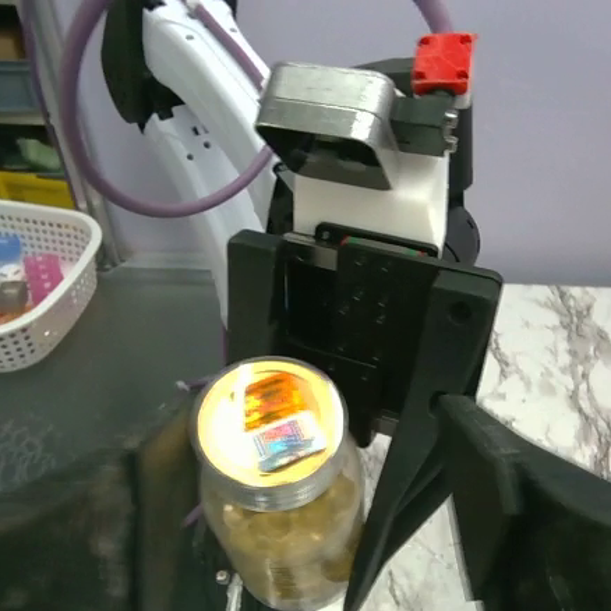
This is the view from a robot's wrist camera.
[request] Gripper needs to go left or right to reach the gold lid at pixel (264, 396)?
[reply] That's left.
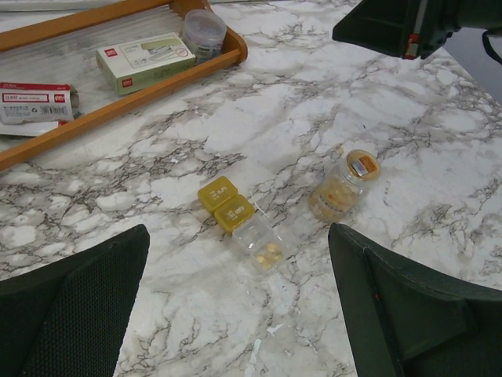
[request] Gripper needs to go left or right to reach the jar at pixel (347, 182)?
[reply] That's right.
